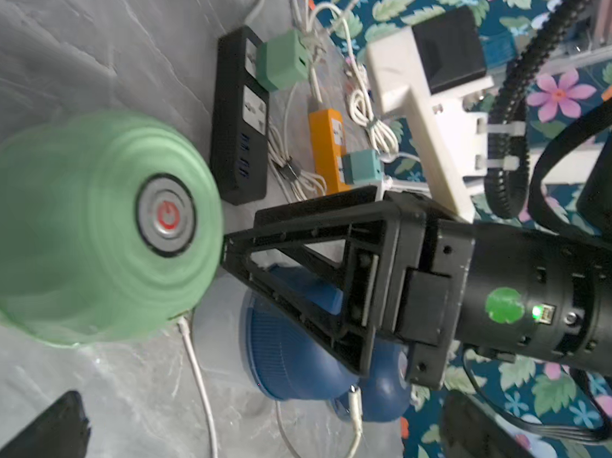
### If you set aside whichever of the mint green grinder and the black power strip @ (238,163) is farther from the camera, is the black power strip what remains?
no

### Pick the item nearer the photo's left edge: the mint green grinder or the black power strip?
the mint green grinder

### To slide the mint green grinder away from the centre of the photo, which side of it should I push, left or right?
right

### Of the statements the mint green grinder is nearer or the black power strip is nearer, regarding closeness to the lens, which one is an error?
the black power strip is nearer

